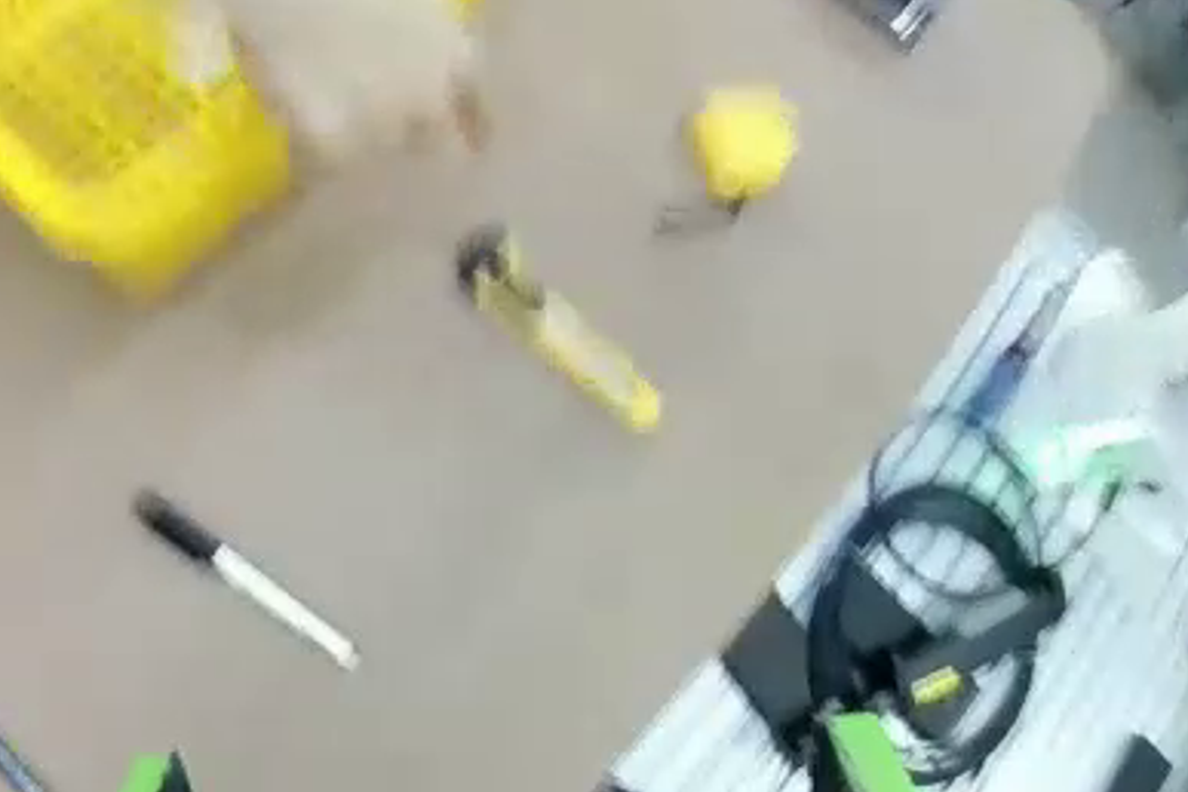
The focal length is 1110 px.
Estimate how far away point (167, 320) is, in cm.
58.7
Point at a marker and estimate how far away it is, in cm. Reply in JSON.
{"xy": [173, 523], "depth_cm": 55.8}
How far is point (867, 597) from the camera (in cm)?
76.4
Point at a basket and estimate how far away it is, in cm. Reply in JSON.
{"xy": [23, 47], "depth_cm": 59.9}
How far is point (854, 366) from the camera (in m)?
0.655
